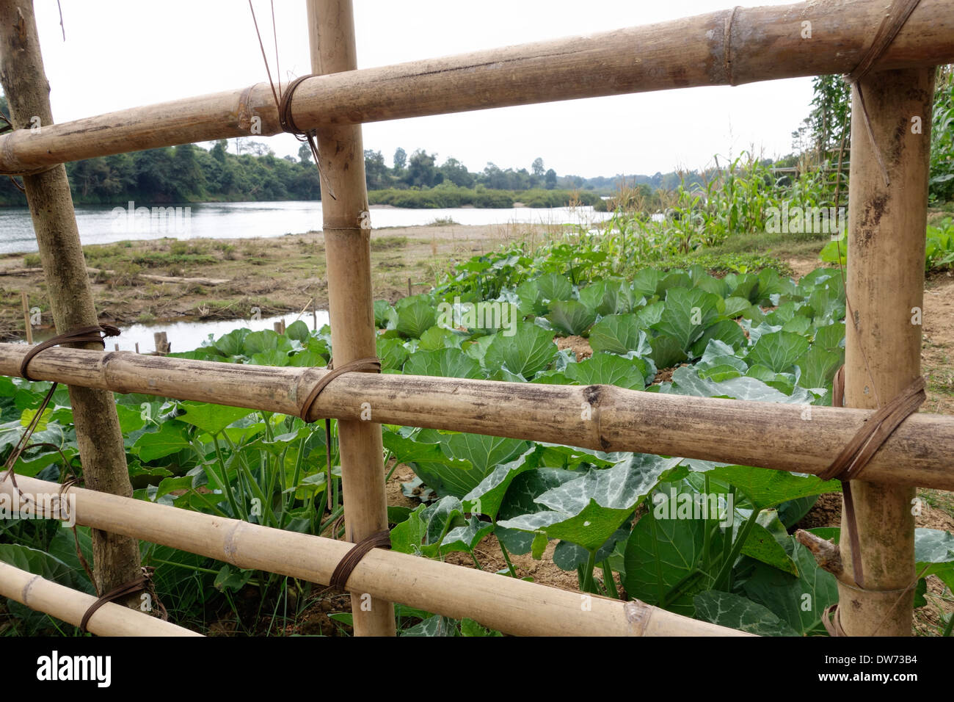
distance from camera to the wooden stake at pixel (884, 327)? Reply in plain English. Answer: The wooden stake at pixel (884, 327) has a depth from the camera of 33.6 inches.
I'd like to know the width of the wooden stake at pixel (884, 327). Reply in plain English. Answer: The breadth of the wooden stake at pixel (884, 327) is about 3.0 inches.
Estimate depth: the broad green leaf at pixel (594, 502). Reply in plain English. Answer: Relative to the camera, the broad green leaf at pixel (594, 502) sits at a depth of 39.1 inches.
